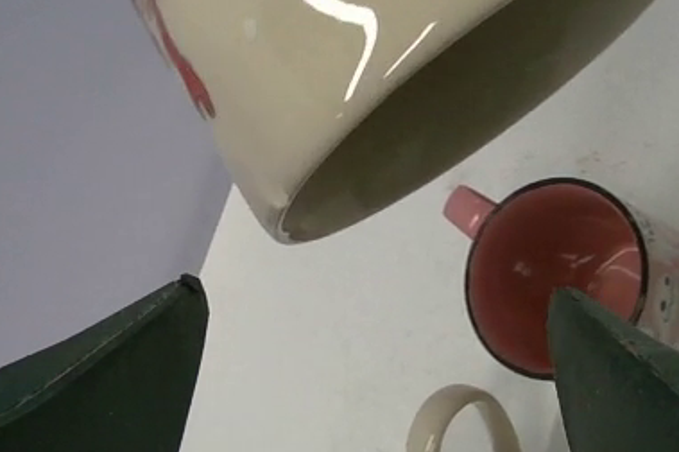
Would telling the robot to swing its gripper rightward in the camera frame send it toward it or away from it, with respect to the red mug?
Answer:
toward it
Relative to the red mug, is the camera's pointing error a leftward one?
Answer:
yes
